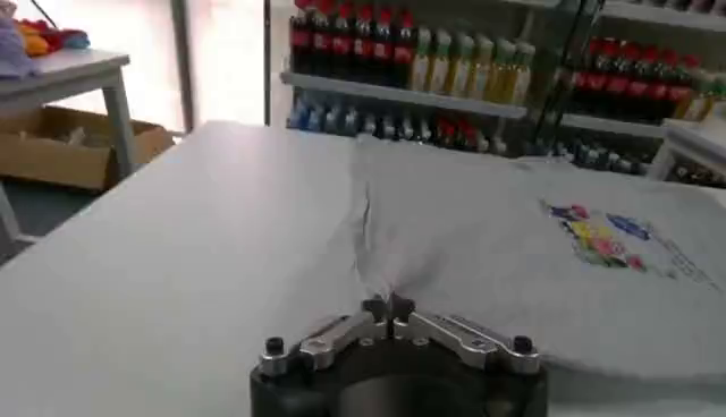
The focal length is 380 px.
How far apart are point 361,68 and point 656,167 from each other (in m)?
1.049

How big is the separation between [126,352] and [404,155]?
44.9cm

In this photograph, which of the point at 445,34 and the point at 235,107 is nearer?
the point at 445,34

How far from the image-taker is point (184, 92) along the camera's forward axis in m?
1.995

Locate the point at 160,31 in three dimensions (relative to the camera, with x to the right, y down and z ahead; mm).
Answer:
(-1049, -938, 1911)

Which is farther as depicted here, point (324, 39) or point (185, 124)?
point (185, 124)

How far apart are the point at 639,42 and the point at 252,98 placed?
5.885ft

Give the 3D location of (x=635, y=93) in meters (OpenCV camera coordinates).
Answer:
(0.953, -0.420, 1.301)

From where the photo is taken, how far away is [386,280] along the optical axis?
1.087 feet

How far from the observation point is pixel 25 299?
0.270 metres

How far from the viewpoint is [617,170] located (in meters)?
1.425

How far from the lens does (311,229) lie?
15.48 inches

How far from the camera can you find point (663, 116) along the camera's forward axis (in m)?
1.349

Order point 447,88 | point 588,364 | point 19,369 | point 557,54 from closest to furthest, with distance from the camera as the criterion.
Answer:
point 19,369 < point 588,364 < point 557,54 < point 447,88

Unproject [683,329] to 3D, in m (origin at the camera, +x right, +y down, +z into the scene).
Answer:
(0.280, 0.102, 0.325)

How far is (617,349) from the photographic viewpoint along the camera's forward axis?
0.293 m

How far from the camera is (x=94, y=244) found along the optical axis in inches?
13.03

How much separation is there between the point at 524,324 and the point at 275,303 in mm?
202

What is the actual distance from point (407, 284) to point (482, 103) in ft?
3.771

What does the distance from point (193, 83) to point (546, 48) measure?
1.708 meters

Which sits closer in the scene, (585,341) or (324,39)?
(585,341)

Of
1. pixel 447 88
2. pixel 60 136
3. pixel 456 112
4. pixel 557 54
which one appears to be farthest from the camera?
pixel 60 136

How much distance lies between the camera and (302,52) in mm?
1314
